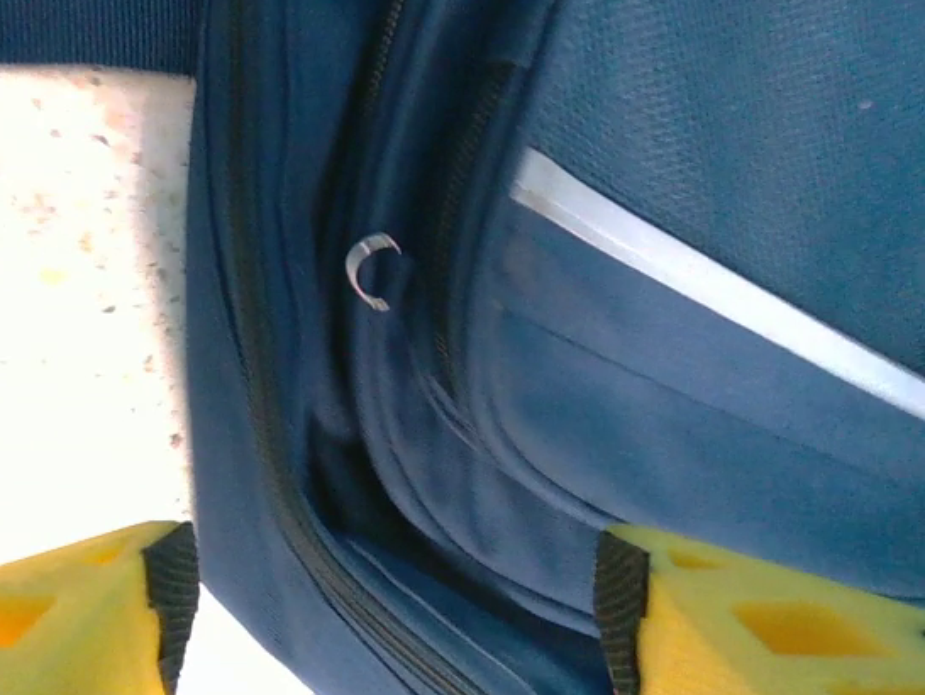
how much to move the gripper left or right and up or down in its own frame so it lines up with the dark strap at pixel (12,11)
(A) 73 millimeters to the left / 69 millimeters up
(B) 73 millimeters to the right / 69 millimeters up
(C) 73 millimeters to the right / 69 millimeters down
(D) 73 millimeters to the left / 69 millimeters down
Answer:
A
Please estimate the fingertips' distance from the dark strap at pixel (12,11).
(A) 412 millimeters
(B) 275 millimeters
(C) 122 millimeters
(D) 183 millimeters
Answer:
C
